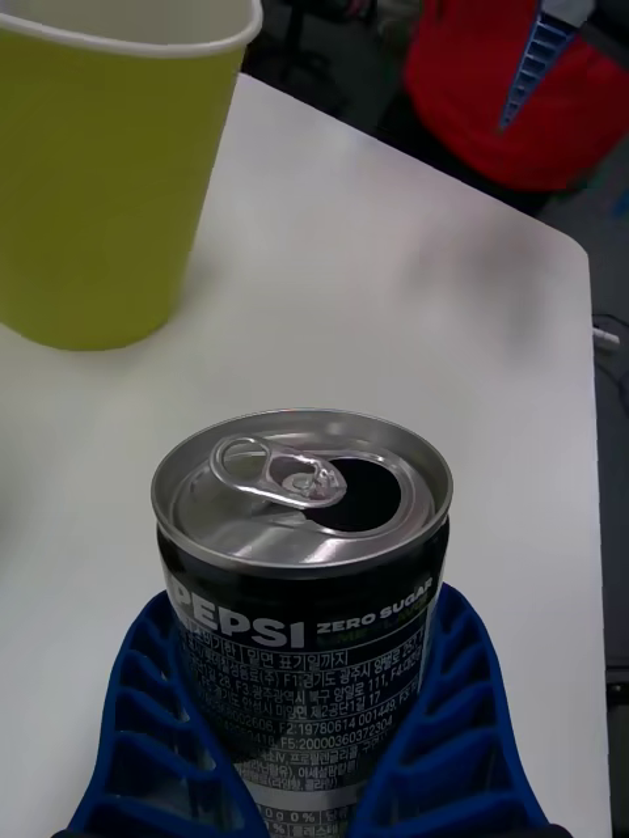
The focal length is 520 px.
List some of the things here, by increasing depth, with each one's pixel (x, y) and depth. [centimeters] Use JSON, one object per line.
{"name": "yellow-green paper cup", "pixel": [113, 113], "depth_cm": 24.3}
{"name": "black office chair", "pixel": [288, 50], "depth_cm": 250.0}

